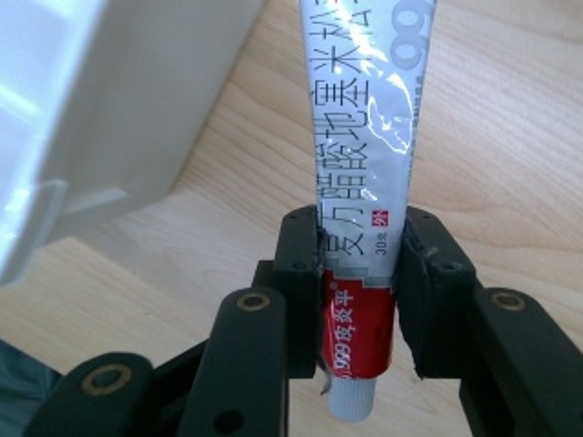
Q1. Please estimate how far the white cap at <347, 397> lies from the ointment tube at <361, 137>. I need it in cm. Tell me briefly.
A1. 7.5 centimeters or so.

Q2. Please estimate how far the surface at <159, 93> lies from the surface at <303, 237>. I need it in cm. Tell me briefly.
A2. 11.0 centimeters or so.

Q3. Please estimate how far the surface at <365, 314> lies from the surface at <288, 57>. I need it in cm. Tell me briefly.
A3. 16.6 centimeters or so.

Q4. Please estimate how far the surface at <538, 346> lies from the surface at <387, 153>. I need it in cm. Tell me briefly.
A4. 4.6 centimeters or so.

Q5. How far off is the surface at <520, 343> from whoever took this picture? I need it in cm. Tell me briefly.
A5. 5.8 centimeters.

